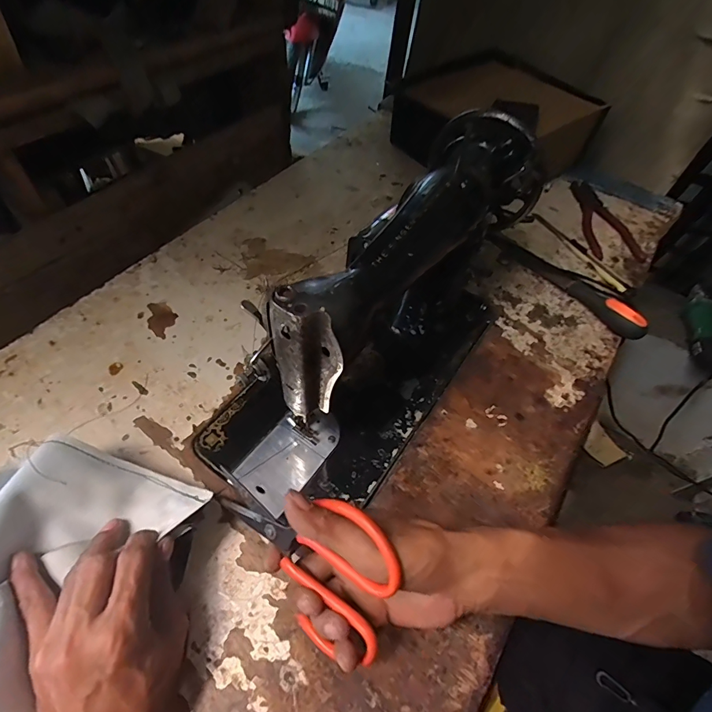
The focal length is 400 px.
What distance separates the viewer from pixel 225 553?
0.348m

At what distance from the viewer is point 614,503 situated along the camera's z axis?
117.2 centimetres

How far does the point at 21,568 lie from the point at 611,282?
714 millimetres

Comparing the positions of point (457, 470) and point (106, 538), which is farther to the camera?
point (457, 470)

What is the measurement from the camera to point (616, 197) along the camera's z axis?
0.693 m

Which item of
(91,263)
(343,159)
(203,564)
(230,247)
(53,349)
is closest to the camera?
(203,564)

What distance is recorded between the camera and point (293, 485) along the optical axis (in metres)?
0.383

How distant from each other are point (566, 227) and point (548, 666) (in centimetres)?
59.9

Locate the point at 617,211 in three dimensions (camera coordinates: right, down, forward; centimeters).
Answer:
(43.8, -24.2, 67.4)

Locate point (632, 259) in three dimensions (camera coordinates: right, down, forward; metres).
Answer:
(0.422, -0.147, 0.614)

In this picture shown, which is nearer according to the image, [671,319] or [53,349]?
[53,349]

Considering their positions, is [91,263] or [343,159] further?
[343,159]

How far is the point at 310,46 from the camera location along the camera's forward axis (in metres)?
2.151

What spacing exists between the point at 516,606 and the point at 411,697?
4.25 inches

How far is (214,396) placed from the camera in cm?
43.4

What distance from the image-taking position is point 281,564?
0.988ft

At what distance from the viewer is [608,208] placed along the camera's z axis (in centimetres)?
67.7

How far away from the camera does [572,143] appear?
30.19 inches

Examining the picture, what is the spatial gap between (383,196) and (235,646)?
2.023 ft

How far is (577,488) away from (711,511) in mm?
357

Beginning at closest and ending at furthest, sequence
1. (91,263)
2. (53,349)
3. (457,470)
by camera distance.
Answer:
(457,470) → (53,349) → (91,263)

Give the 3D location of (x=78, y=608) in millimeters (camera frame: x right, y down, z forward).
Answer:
(-171, 155, 248)

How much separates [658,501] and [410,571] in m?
1.307
